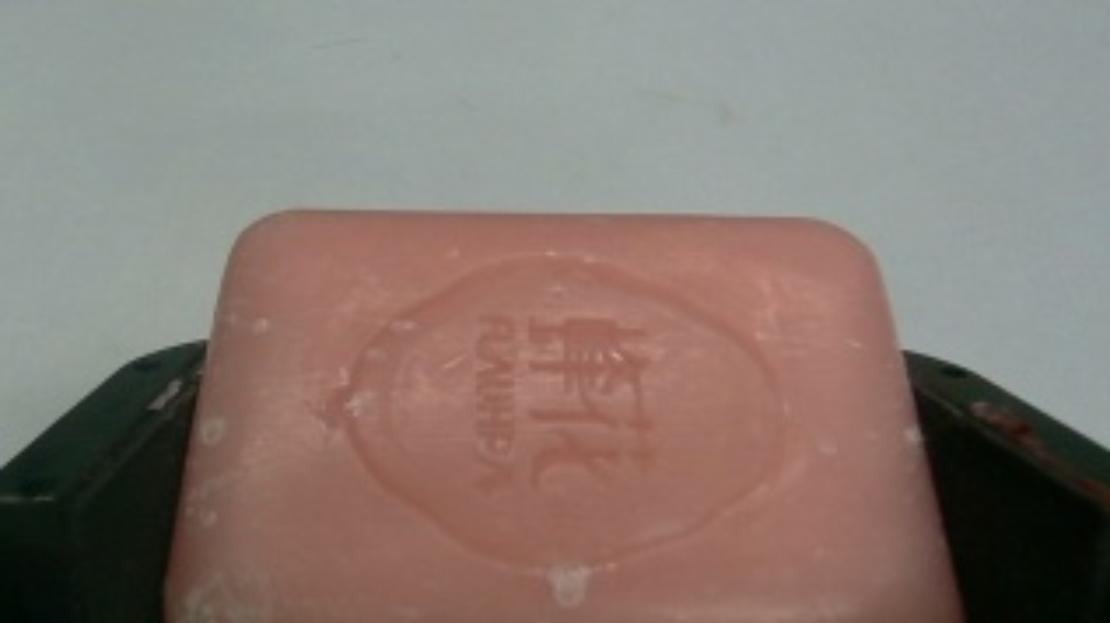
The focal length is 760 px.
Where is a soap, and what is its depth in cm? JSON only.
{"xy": [558, 446], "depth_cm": 7.5}
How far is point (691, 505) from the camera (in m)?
0.07
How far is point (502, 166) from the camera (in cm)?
23.6
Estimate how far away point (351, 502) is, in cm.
7.4
